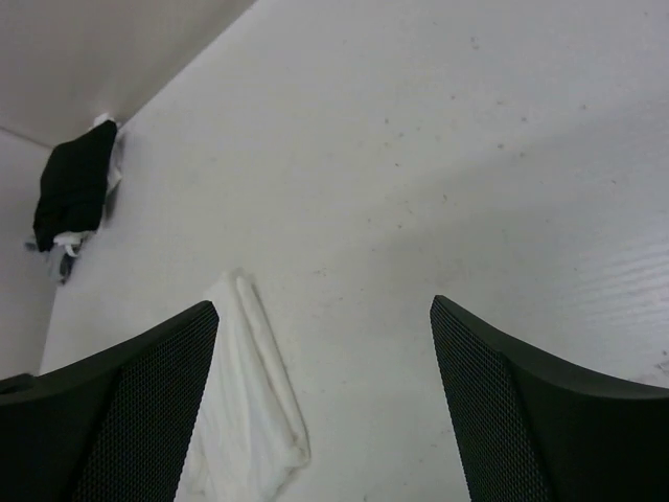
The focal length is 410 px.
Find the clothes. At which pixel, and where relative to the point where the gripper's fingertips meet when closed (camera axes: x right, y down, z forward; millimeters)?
(245, 403), offset (-68, 100, 179)

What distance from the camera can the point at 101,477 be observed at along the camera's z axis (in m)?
0.077

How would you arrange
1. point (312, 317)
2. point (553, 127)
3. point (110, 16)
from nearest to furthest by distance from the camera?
point (553, 127) → point (312, 317) → point (110, 16)

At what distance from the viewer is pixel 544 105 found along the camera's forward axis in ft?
0.762

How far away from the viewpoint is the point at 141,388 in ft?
0.305

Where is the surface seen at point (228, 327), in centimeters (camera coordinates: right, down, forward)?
(-9.5, 6.5, 36.3)

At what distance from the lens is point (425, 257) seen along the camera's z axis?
257mm

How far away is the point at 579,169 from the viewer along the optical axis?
8.32 inches

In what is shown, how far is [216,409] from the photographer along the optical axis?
349 mm

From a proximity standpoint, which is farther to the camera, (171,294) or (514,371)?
(171,294)

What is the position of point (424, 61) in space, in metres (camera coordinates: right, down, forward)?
(0.065, -0.141, 0.298)

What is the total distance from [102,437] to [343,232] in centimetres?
24.1

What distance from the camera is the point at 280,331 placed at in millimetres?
324

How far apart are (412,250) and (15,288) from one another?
786 mm

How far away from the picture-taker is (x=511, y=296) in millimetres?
218

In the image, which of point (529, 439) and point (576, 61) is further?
point (576, 61)

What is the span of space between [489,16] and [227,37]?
1.213 feet

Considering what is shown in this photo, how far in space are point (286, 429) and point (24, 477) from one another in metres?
0.251
